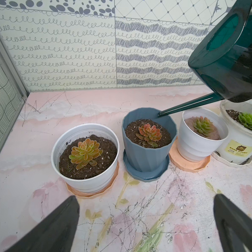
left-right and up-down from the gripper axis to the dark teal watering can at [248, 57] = 179 millimetres right, 73 millimetres up
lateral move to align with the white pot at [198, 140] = 130 millimetres right
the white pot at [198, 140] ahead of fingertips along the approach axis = 232 millimetres
